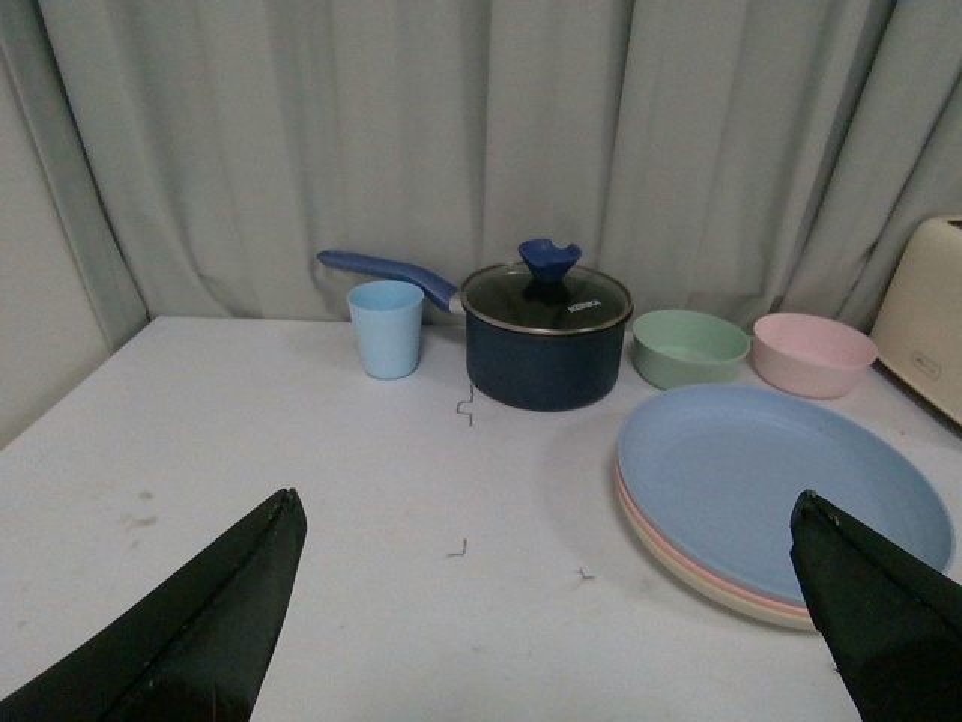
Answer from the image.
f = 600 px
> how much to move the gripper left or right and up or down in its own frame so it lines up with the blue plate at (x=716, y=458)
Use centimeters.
19 cm to the right and 24 cm down
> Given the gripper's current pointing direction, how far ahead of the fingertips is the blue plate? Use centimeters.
32 cm
